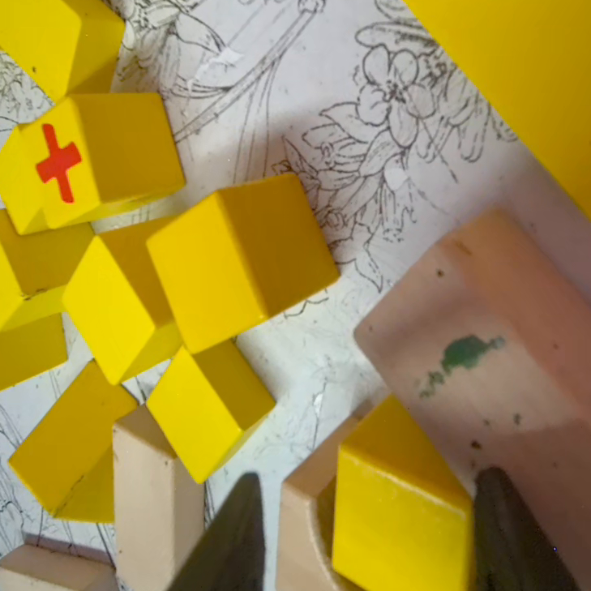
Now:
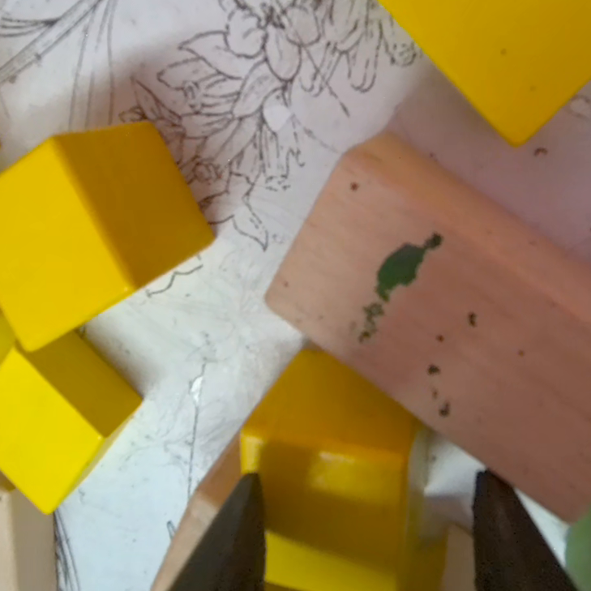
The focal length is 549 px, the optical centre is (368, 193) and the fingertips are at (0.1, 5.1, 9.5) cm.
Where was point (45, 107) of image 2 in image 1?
[219, 155]
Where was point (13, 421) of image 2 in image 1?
[178, 404]
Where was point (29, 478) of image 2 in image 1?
[187, 451]
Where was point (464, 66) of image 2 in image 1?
[556, 154]
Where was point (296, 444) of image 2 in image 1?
[380, 475]
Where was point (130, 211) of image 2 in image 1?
[269, 253]
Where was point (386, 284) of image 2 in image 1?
[450, 361]
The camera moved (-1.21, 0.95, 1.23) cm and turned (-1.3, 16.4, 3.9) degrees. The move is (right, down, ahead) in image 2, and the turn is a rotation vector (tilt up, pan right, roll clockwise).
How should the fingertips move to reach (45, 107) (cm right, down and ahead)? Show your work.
In image 1: (219, 155)
Lens distortion: small
Corrected for the turn = (219, 155) rotated by (1.3, -16.4, -3.9) degrees = (27, 154)
Parallax in y = 154 - 107 = 47 px
Pixels from centre = 154 - 193 = -39 px
Depth = (focal length × move down - pixels from centre × move ahead) / parallax = (549 × 0.95 - (-39) × 1.23) / 47 = (521.55 - (-47.97)) / 47 = 569.52 / 47 = 12.1 cm
Right of the camera = (x - centre x) × depth / focal length = (45 - 368) × 12.1 / 549 = -7.1 cm
Down from the camera = (y - centre y) × depth / focal length = (107 - 193) × 12.1 / 549 = -1.9 cm
From the fingertips = (right, down, depth) - fingertips = (-7.1, -1.9, 12.1) - (0.1, 5.1, 9.5) = (-7.2, -7.0, 2.6) cm
If I closed now, would that point be between the fingertips? no
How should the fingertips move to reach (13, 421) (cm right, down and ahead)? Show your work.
In image 1: (178, 404)
Lens distortion: small, but non-square pixels can throw off triangulation
Estimated depth ≈ 13.0 cm
Right of the camera ≈ -8.4 cm
Down from the camera ≈ 5.0 cm
From the fingertips = (right, down, depth) - fingertips = (-8.4, 5.0, 13.0) - (0.1, 5.1, 9.5) = (-8.5, -0.1, 3.5) cm
If I closed now, would that point be between the fingertips? no
